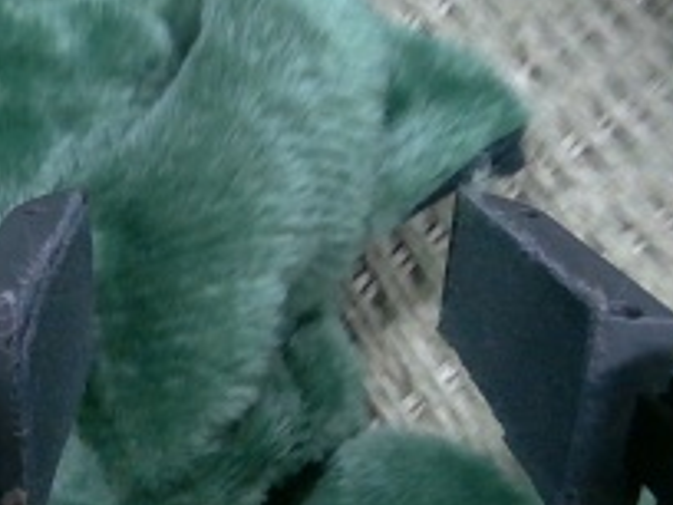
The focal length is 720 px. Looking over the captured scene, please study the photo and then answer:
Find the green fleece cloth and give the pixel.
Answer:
[235, 183]

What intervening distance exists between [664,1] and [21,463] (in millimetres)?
182

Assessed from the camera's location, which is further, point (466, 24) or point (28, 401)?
point (466, 24)

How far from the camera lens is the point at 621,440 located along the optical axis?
0.080 metres

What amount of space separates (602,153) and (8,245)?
143 millimetres

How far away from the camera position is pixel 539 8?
0.612ft

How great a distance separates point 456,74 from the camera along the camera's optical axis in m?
0.143

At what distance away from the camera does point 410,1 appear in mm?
185

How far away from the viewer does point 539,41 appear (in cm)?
18.5

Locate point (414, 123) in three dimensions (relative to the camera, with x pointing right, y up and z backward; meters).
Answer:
(0.013, 0.022, -0.127)

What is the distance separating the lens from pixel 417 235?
0.172 metres

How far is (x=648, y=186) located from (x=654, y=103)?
0.069ft

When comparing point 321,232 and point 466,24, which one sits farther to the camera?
point 466,24

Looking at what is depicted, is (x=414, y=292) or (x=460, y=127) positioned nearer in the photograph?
(x=460, y=127)

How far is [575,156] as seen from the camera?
17.9 cm

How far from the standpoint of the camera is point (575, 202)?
0.579ft

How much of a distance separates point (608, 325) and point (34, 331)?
0.189 feet

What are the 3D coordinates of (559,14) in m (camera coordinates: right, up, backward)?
(0.054, 0.060, -0.186)
